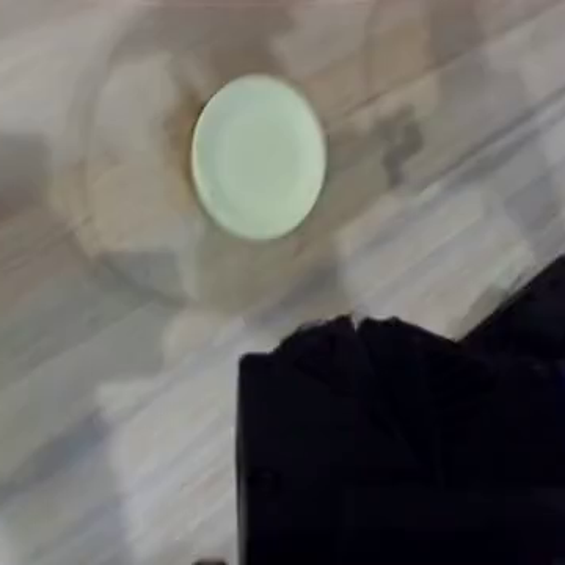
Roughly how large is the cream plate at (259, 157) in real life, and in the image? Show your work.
Real span ~ 12.0 cm
Edge pixels: (258, 74), (258, 240)
Span in pixels = 240 - 74 = 166 px
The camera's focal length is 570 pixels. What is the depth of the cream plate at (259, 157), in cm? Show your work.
Distance = focal length * real span / span in pixels = 570 * 12.0 / 166 = 41.2 cm
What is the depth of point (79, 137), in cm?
36.4
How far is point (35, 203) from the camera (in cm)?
35.5
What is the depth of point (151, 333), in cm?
40.1
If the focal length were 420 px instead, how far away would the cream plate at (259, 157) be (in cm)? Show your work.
Distance = focal length * real span / span in pixels = 420 * 12.0 / 166 = 30.4 cm
